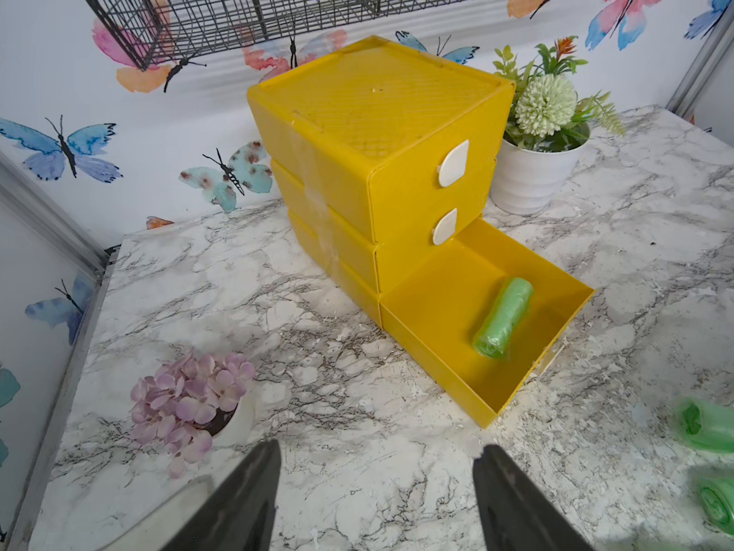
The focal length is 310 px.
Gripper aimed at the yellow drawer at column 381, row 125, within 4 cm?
Nope.
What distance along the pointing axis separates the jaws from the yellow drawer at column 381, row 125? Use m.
0.224
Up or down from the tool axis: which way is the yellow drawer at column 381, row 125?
up
